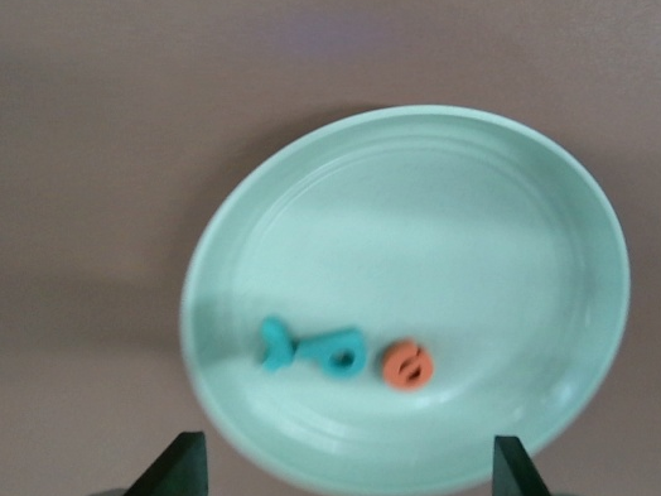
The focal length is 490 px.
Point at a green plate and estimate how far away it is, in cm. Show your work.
Position in the image: (510, 216)
Endpoints: (207, 413), (602, 193)
Apparent size = √((602 - 207)² + (413 - 193)²) = 452 px
Real size ≈ 19.8 cm
Distance from the camera = focal length × real size / apparent size = 490 × 19.8 / 452 = 21.5 cm
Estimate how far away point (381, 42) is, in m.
0.19
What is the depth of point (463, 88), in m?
0.20
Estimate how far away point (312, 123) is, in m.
0.20
